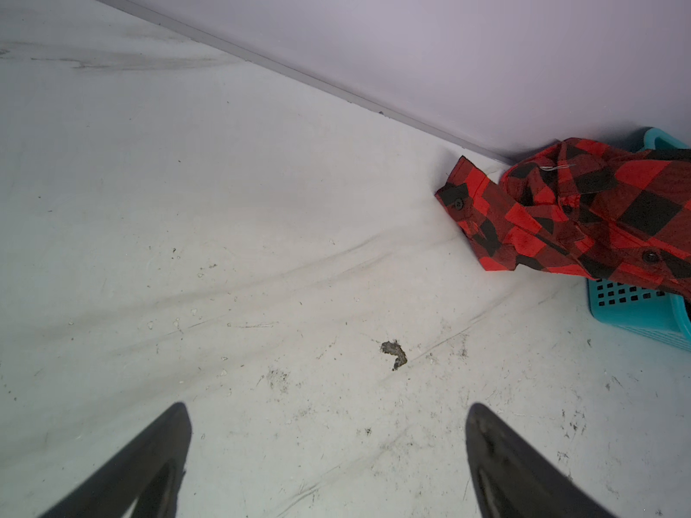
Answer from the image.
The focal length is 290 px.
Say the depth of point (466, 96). 37.7cm.
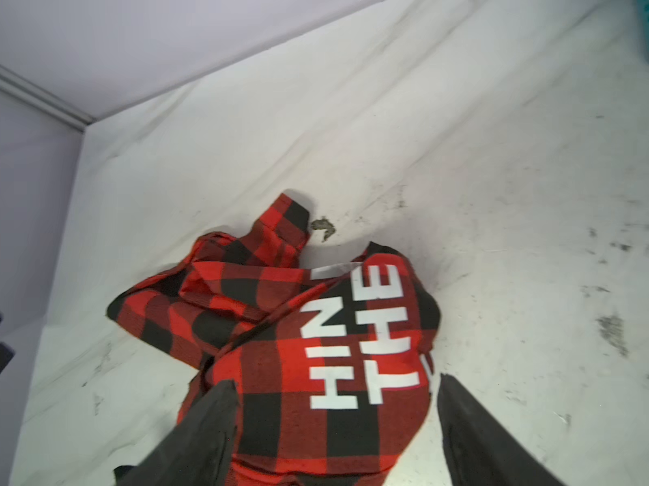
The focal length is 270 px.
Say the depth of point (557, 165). 23.0cm.
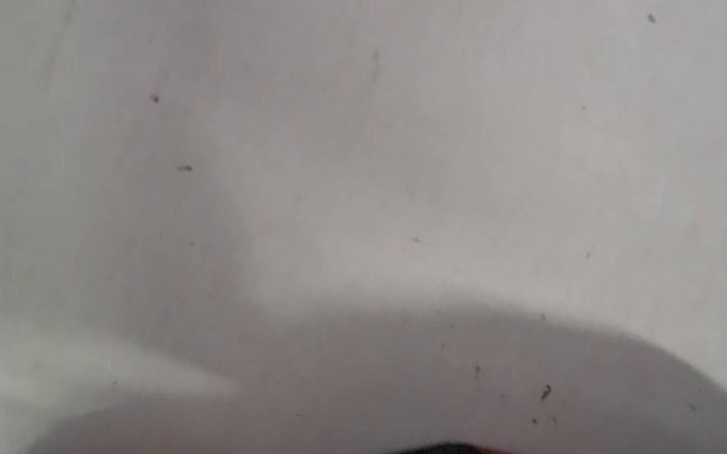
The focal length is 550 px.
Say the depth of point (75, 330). 9.9cm.
